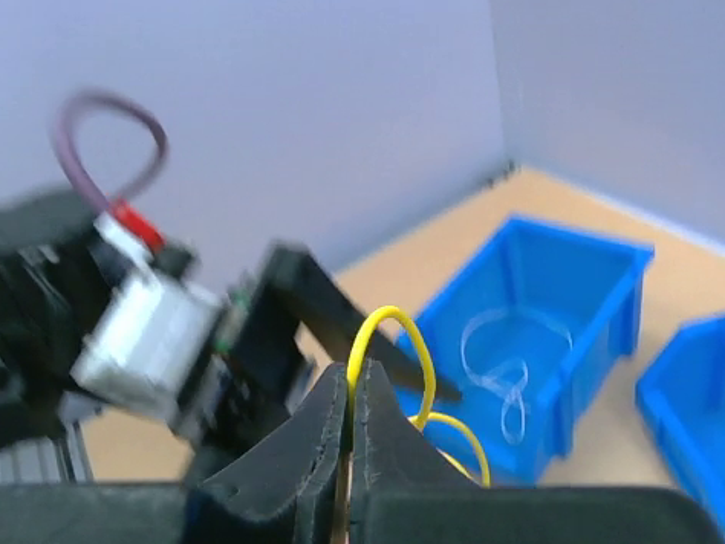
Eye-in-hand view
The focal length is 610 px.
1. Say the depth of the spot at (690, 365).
It's 0.472 meters away.
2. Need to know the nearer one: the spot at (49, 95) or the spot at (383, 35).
The spot at (49, 95) is closer.
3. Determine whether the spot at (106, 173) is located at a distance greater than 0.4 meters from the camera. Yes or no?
yes
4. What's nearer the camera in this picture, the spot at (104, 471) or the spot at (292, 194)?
It looks like the spot at (104, 471) is nearer.
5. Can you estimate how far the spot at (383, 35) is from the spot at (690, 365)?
That's roughly 0.516 meters.
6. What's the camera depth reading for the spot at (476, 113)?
I'd say 0.875 meters.
